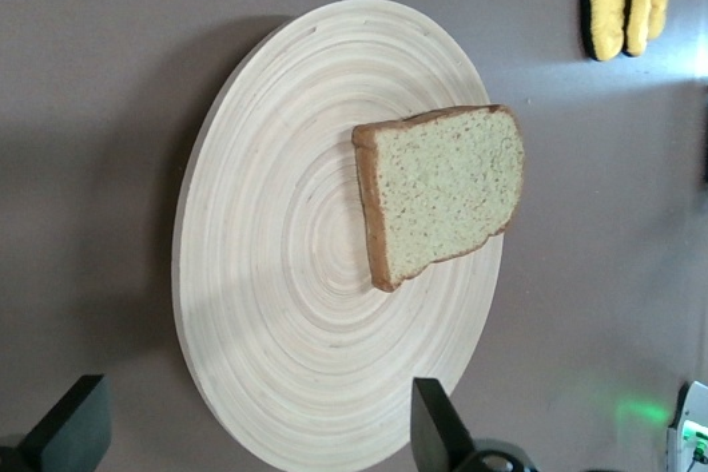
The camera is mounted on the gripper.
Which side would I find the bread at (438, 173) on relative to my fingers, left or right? Confirmed: right.
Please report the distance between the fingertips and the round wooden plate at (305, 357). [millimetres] Close to 169 millimetres.
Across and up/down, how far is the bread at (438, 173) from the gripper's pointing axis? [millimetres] You'd move 113 millimetres right and 72 millimetres up.
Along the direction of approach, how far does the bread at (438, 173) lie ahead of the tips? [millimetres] 209 millimetres or so.
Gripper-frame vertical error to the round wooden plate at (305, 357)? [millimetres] Move the gripper 44 millimetres down.
